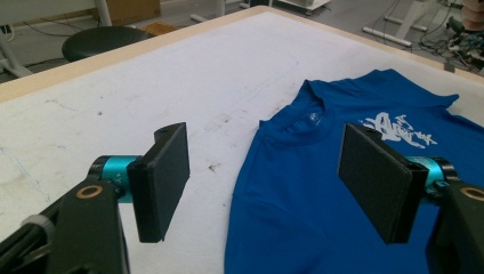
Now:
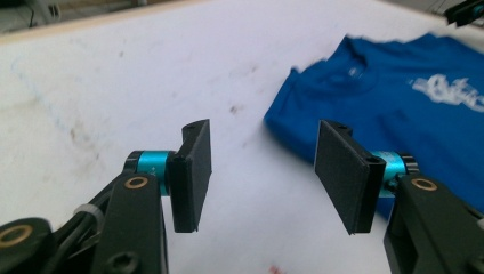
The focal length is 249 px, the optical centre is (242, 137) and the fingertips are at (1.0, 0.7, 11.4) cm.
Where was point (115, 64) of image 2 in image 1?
[95, 126]
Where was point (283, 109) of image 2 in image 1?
[255, 163]
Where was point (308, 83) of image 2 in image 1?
[275, 133]
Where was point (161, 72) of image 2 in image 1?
[141, 131]
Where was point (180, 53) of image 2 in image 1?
[157, 107]
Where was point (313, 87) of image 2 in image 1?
[280, 137]
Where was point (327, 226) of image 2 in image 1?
out of view
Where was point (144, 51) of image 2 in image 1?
[122, 108]
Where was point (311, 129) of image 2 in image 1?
[282, 184]
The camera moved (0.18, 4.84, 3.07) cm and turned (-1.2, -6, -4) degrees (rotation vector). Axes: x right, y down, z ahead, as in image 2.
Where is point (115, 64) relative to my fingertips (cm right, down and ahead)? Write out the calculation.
In image 1: (95, 126)
Lens distortion: small
With the camera's turn undone = (95, 126) rotated by (1.2, 6, 4) degrees = (129, 113)
Parallax in y = 113 - 64 = 49 px
Pixels from centre = 113 - 137 = -24 px
Depth = (focal length * move down - pixels from centre * move ahead) / parallax = (249 * 4.84 - (-24) * 3.07) / 49 = (1205.16 - (-73.68)) / 49 = 1278.84 / 49 = 26.1 cm
Right of the camera = (x - centre x) * depth / focal length = (115 - 242) * 26.1 / 249 = -13.3 cm
Down from the camera = (y - centre y) * depth / focal length = (64 - 137) * 26.1 / 249 = -7.7 cm
From the fingertips = (right, down, depth) - fingertips = (-13.3, -7.7, 26.1) - (1.0, 0.7, 11.4) = (-14.3, -8.4, 14.7) cm
Between the fingers? no
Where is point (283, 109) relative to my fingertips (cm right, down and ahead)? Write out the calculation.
In image 1: (255, 163)
Lens distortion: small
With the camera's turn undone = (255, 163) rotated by (1.2, 6, 4) degrees = (280, 160)
Parallax in y = 160 - 109 = 51 px
Pixels from centre = 160 - 137 = 23 px
Depth = (focal length * move down - pixels from centre * move ahead) / parallax = (249 * 4.84 - 23 * 3.07) / 51 = (1205.16 - 70.61) / 51 = 1134.55 / 51 = 22.2 cm
Right of the camera = (x - centre x) * depth / focal length = (283 - 242) * 22.2 / 249 = 3.7 cm
Down from the camera = (y - centre y) * depth / focal length = (109 - 137) * 22.2 / 249 = -2.5 cm
From the fingertips = (right, down, depth) - fingertips = (3.7, -2.5, 22.2) - (1.0, 0.7, 11.4) = (2.7, -3.2, 10.8) cm
Between the fingers? no
